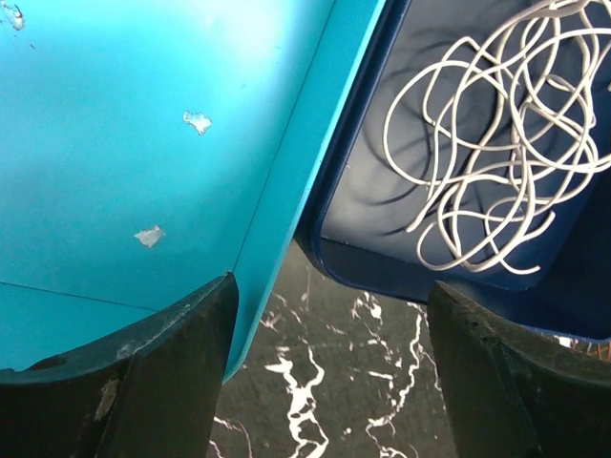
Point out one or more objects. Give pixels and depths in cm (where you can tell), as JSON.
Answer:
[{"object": "teal tray", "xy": [110, 143], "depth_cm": 15.4}, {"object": "whitish cables", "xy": [501, 162]}]

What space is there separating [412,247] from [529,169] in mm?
71

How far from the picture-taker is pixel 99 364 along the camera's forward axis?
71 millimetres

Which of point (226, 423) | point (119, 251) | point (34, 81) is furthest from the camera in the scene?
point (226, 423)

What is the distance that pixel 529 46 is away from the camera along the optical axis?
0.180 m

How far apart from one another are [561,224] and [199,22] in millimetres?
221

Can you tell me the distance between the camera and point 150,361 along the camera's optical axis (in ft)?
0.272

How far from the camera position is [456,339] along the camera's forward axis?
4.26 inches

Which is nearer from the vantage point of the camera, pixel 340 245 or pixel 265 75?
pixel 265 75

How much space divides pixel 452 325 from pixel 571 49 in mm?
164

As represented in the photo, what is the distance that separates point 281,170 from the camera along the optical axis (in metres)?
0.158

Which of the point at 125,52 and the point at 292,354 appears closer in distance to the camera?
the point at 125,52

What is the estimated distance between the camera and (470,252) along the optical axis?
0.218 m

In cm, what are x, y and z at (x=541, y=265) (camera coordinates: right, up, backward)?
(14.5, -2.3, -24.2)

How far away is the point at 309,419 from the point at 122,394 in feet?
0.598

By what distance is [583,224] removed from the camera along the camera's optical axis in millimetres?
235

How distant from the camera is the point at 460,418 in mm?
104

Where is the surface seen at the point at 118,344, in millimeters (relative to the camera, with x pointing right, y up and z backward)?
(-38, -24, -86)
